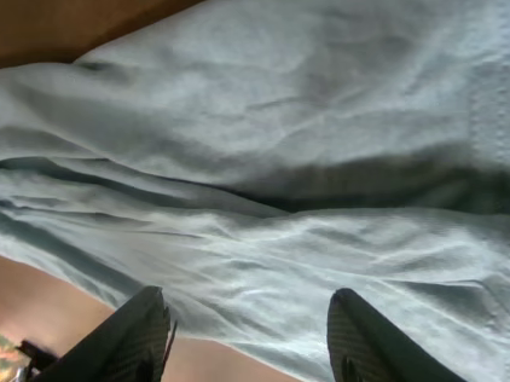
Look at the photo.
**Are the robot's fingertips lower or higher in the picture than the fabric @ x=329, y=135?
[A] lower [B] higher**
A

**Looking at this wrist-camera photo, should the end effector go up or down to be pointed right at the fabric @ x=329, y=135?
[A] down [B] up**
B

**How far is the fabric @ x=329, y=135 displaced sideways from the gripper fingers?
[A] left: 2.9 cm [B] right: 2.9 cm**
B

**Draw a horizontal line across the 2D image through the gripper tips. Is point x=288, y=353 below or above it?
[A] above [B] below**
B

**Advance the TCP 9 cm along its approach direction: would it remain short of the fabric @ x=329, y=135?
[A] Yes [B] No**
B

